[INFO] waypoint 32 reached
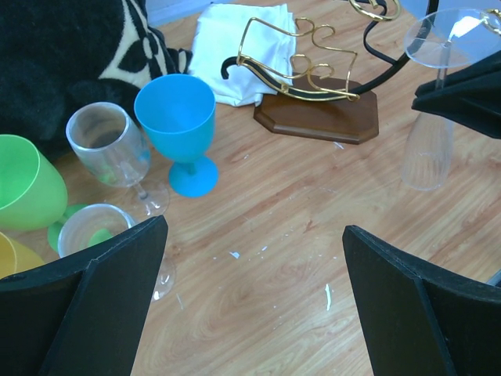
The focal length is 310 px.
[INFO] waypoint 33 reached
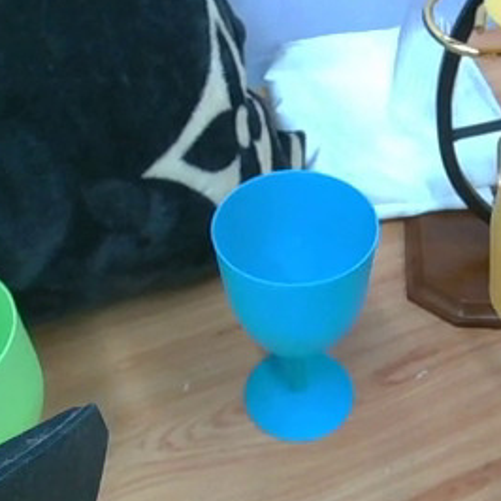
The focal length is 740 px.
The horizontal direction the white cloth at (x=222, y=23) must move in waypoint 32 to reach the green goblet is left.
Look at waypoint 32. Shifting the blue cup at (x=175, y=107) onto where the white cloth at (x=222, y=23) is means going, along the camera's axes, 0.032 m to the right, 0.228 m up and 0.226 m forward.
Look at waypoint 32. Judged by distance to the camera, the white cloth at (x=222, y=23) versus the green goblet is farther.
